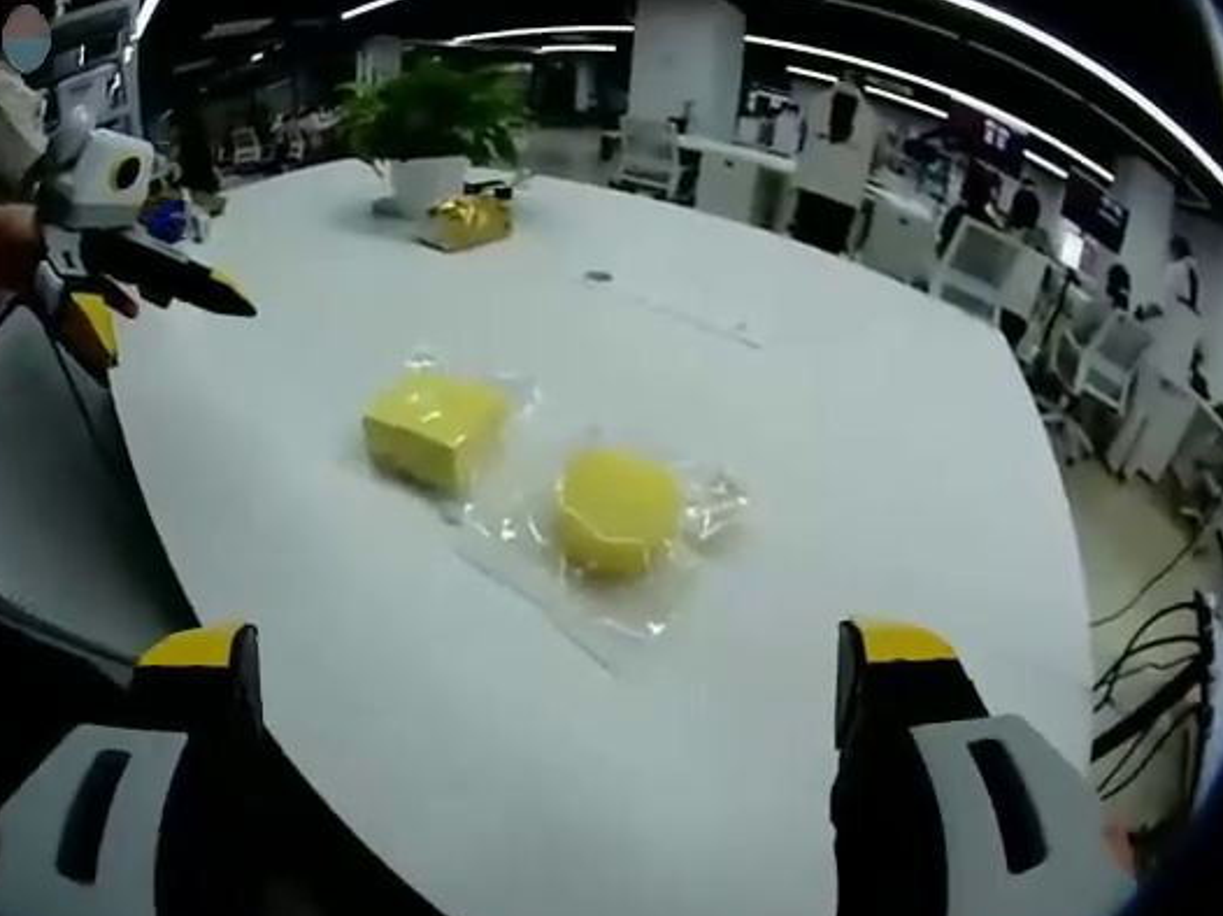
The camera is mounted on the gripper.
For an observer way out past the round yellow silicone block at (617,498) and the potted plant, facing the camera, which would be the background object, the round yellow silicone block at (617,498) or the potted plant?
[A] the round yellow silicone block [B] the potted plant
A
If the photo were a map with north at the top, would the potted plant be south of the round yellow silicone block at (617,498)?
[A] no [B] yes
A
